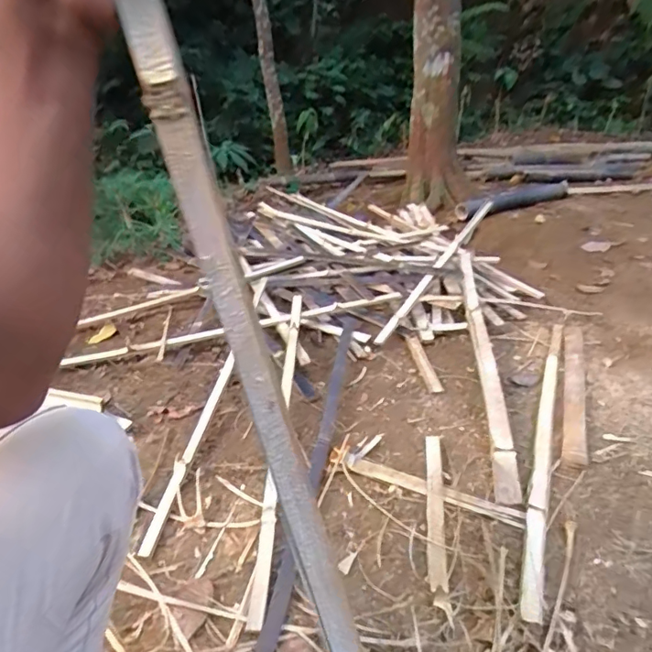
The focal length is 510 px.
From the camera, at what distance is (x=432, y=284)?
60.14 inches

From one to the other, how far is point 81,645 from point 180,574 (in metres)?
0.381

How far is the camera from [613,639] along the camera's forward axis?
26.25 inches

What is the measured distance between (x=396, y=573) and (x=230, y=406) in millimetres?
505

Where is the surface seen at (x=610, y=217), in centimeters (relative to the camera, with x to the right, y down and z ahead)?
(119.3, -45.5, 215.3)

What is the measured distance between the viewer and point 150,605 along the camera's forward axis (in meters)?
0.701

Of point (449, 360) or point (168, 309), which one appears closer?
point (449, 360)

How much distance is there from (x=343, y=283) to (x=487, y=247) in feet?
2.821

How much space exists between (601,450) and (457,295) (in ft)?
2.050

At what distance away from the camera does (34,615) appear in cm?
34.1

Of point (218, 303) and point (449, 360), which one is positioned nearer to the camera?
point (218, 303)

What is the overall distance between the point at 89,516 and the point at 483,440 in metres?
0.786

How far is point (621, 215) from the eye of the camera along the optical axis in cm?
212.1

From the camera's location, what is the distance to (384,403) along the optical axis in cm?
111.1

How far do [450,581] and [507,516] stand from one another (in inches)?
6.10

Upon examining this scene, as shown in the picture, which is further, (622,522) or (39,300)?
(622,522)

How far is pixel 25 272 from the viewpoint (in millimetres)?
313

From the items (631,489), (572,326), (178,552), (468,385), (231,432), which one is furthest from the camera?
(572,326)

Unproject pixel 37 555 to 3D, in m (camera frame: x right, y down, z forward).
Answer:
(-0.192, 0.153, 0.342)

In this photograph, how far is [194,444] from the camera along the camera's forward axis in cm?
95.1

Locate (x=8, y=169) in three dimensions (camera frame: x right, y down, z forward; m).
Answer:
(-0.184, -0.091, 0.298)

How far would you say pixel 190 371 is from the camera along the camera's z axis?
3.985 ft

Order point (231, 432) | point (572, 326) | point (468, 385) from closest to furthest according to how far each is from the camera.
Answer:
1. point (231, 432)
2. point (468, 385)
3. point (572, 326)
